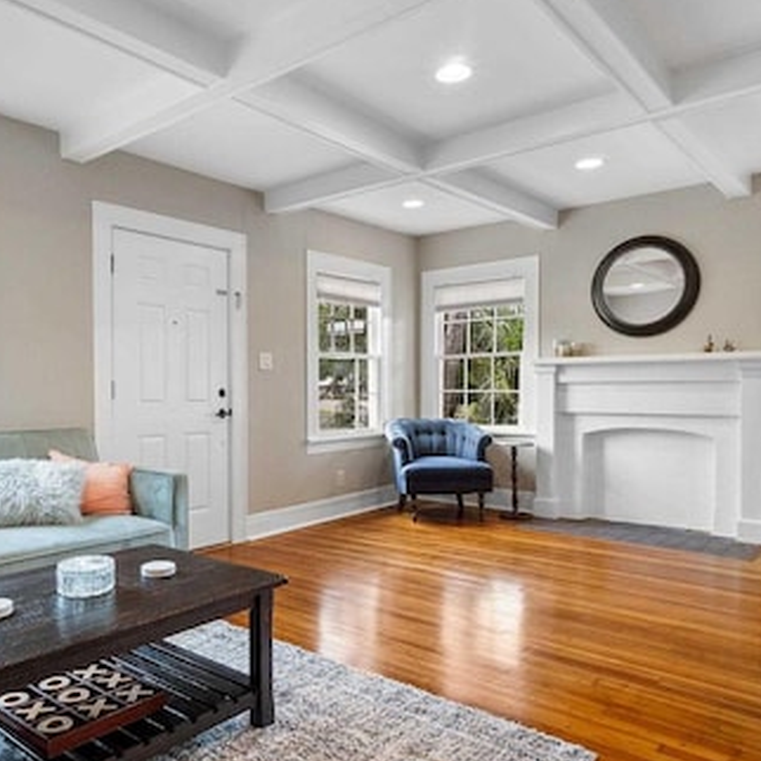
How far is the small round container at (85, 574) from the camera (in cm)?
207.1
